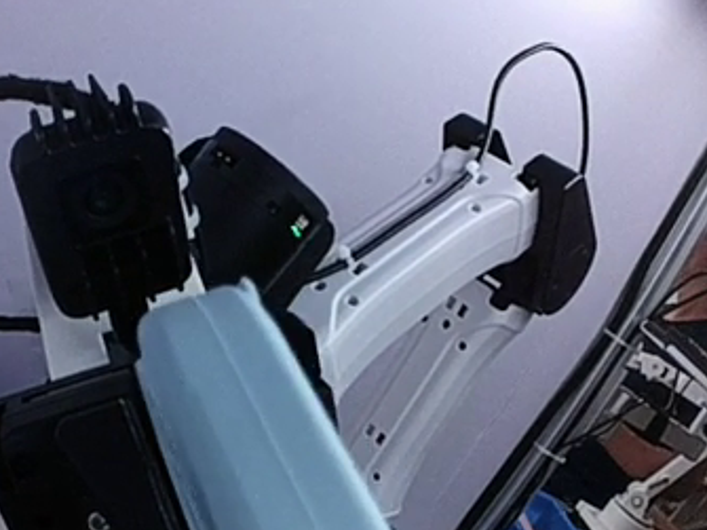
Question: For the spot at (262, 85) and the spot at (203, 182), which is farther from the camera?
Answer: the spot at (262, 85)

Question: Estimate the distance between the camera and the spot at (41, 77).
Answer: 63.9 centimeters

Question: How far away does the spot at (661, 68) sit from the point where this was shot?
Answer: 73.4 centimeters

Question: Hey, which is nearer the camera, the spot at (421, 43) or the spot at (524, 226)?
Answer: the spot at (524, 226)

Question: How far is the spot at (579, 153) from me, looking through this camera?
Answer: 73.8 centimeters

